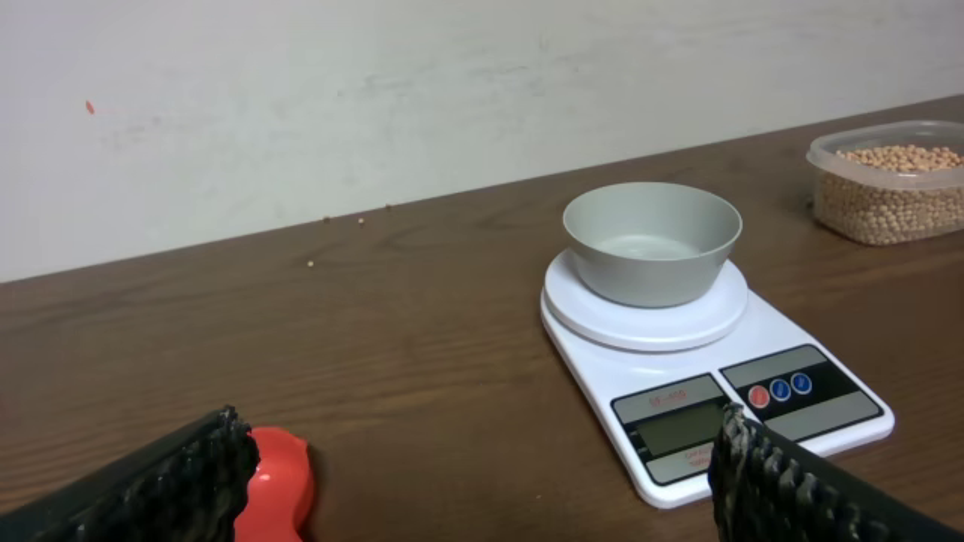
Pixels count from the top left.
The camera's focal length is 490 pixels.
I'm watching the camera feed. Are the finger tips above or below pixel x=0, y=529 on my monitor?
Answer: Above.
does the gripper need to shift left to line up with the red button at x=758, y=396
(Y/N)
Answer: N.
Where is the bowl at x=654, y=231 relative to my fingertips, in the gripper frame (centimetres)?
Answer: 13.5 cm to the right / 7.2 cm down / 29.7 cm forward.
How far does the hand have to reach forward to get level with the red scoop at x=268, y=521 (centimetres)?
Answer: 9.0 cm.
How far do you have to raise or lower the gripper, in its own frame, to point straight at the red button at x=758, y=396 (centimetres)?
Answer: 11.7 cm down.
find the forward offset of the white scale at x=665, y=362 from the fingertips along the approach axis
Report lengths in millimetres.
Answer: 180 mm.
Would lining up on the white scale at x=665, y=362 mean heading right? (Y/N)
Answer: Y.
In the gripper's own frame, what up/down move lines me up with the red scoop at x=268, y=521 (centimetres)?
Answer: 14.5 cm down.
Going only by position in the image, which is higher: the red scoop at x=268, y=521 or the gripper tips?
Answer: The gripper tips.
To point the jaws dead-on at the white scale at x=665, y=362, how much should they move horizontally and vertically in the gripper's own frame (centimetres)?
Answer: 11.3 cm to the right / 11.4 cm down.
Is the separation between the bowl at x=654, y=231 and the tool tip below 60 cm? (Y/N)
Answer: Y.
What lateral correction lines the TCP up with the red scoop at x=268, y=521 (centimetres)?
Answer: 10.7 cm to the left.
